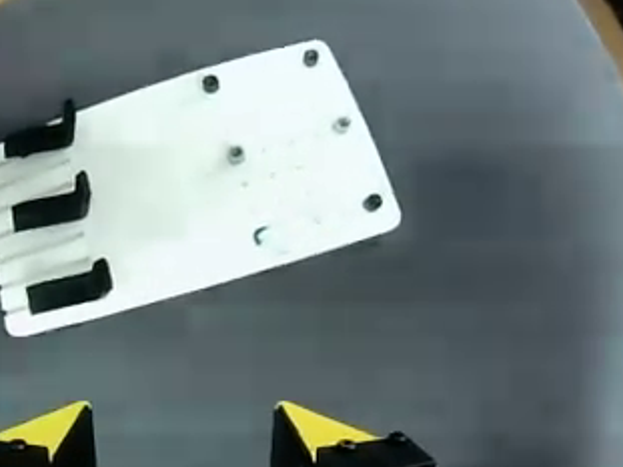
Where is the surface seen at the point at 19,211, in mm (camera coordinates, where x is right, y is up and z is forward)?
(-197, 18, 240)

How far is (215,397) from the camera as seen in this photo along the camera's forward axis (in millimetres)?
265

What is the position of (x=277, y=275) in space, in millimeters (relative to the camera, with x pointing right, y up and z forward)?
(-23, -28, 286)

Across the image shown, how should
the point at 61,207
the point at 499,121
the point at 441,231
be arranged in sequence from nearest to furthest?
the point at 61,207 < the point at 441,231 < the point at 499,121

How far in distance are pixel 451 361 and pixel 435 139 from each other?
16.7 centimetres

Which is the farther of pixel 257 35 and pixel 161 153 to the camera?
pixel 257 35

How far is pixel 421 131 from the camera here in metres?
0.323

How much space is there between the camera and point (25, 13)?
0.306 meters

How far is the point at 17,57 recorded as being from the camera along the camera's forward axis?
0.295m

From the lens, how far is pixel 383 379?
0.929 feet

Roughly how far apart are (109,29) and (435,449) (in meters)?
0.432

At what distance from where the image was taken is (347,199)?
0.298 m

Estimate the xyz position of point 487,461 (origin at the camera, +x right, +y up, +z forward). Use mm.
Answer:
(153, -172, 283)

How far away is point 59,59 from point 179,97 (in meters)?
0.126

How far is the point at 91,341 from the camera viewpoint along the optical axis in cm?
26.0

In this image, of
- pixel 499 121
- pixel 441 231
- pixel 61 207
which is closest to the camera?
pixel 61 207

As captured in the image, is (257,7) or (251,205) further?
(257,7)

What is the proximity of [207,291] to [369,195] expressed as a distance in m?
0.129

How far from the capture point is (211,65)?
12.26 inches

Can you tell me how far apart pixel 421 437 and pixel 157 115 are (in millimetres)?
307

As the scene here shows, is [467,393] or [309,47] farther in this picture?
[309,47]

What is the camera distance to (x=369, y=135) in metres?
0.311

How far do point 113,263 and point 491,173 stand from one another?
0.299m
